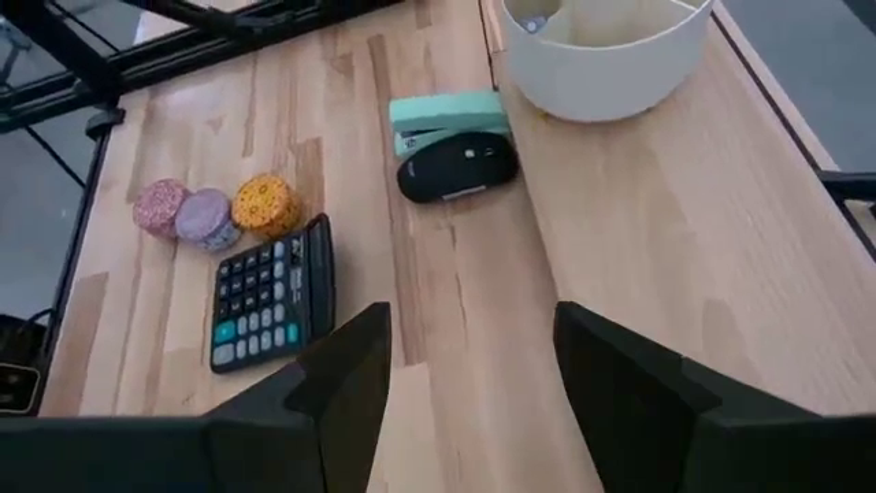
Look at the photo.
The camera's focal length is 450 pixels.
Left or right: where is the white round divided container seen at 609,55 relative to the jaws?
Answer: right
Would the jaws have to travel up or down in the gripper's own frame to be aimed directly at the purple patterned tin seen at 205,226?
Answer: down
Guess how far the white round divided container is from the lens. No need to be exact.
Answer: 29 cm
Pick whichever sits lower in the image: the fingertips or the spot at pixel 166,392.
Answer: the spot at pixel 166,392
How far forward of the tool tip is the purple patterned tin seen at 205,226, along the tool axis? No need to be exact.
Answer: 33 cm
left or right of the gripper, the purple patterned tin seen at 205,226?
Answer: left
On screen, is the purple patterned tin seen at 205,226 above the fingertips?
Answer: yes
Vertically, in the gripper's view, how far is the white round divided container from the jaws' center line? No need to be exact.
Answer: 7 cm up
